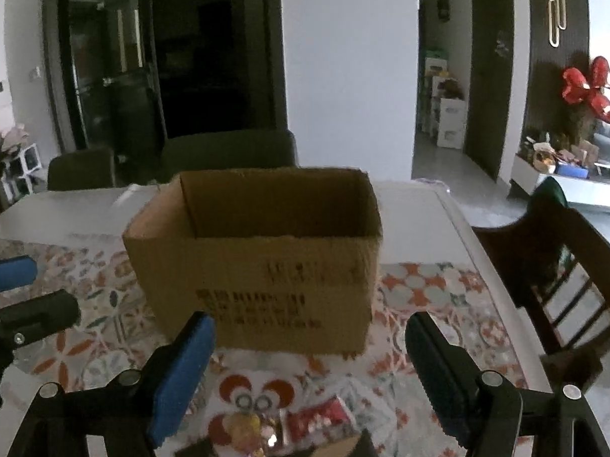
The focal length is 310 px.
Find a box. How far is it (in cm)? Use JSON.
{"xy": [276, 252], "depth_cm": 23.7}
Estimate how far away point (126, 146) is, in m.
1.629
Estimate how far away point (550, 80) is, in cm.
164.3
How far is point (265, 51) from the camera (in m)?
1.304
